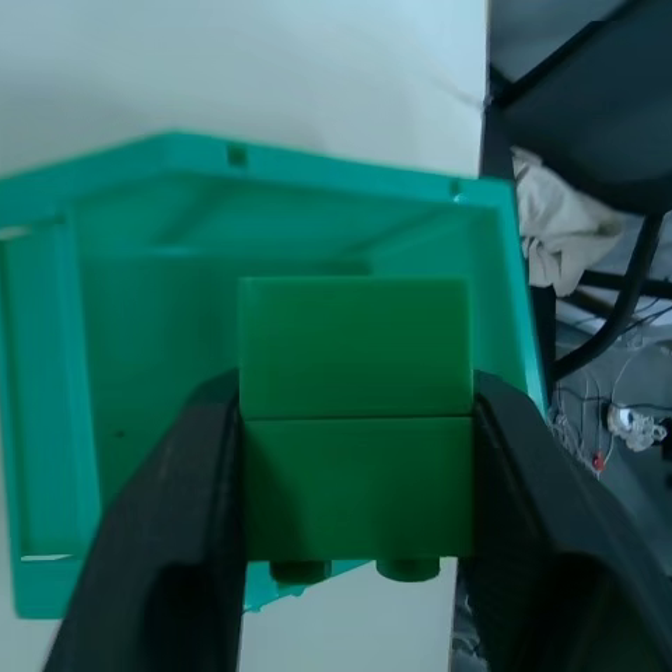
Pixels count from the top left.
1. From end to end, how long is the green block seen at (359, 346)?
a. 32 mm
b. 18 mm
a
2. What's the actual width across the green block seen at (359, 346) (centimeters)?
2.0 cm.
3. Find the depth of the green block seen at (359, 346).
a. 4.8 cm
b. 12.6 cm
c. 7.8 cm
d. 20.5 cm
c
